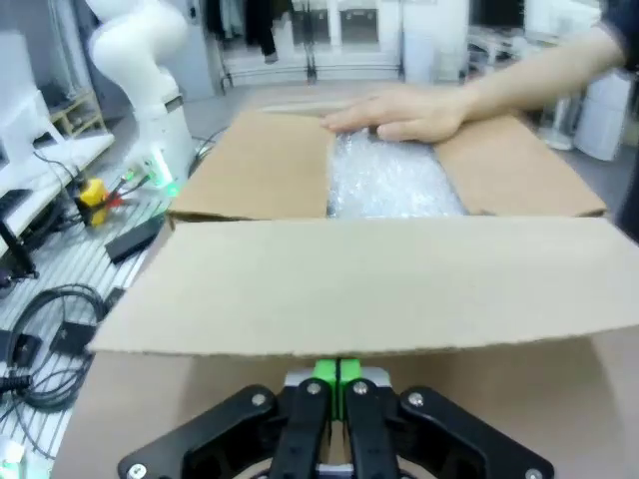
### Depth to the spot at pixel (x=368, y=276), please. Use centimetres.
18.0 centimetres from the camera.

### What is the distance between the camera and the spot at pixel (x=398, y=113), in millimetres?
That's 364 millimetres.

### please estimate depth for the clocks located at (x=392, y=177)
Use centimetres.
Somewhere near 31.0 centimetres.

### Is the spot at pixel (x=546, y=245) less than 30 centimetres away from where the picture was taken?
Yes

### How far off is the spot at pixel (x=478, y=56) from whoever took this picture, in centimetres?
About 270.9 centimetres from the camera.

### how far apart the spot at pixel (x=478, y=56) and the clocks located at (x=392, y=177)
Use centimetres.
Estimated: 324.9 centimetres.

